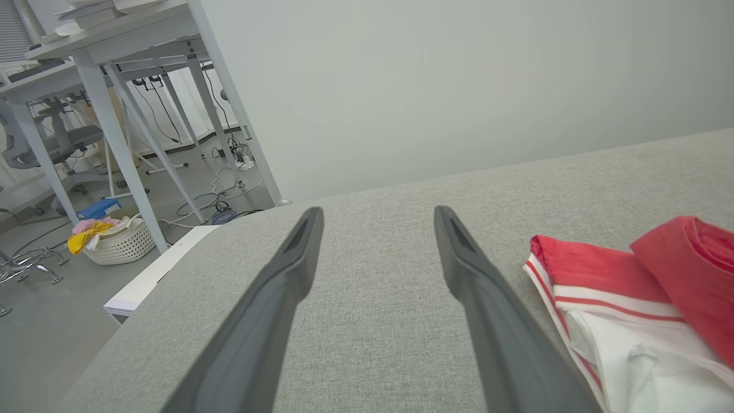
(1) Find the distance between the laundry basket and the camera.
Solution: about 43 in
(2) So how far away from us is point 417,244 in this picture?
Solution: about 12 in
(3) What depth would a depth sensor at the camera report for point 191,97?
Solution: about 97 in
